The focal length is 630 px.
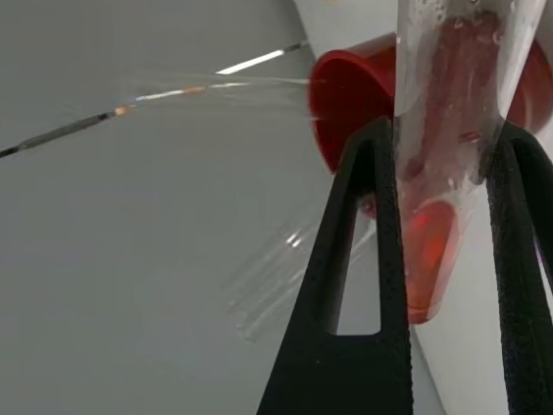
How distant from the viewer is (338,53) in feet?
0.851

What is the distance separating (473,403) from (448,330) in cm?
6.9

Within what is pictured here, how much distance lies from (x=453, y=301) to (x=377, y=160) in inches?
13.84

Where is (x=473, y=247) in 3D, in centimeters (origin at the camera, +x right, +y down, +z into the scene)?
(12.6, 2.6, 39.5)

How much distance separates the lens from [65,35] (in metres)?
0.403

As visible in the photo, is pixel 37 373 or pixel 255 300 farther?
pixel 255 300

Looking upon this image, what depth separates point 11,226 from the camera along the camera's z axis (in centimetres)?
40.2

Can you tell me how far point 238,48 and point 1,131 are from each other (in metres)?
0.155

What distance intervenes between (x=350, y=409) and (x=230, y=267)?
384 millimetres

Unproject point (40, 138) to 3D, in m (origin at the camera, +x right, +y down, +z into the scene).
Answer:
(-0.137, -0.042, 0.403)

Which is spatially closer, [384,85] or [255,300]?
[384,85]

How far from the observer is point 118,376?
1.418 ft

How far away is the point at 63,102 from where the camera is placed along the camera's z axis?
0.406 m

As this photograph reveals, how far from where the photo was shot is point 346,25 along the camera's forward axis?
405 mm

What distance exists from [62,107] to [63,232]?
0.247 feet

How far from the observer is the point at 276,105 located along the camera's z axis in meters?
0.460

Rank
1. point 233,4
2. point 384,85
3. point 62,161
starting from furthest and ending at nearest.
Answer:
point 233,4 > point 62,161 > point 384,85

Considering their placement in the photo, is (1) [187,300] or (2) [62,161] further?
(1) [187,300]

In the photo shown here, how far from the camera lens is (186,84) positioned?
43.4 cm

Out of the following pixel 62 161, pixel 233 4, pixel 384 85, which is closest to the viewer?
pixel 384 85

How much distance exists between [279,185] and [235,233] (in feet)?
0.152

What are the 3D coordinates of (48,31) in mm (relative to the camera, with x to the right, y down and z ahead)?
(-134, -105, 399)

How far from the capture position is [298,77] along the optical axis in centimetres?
46.6
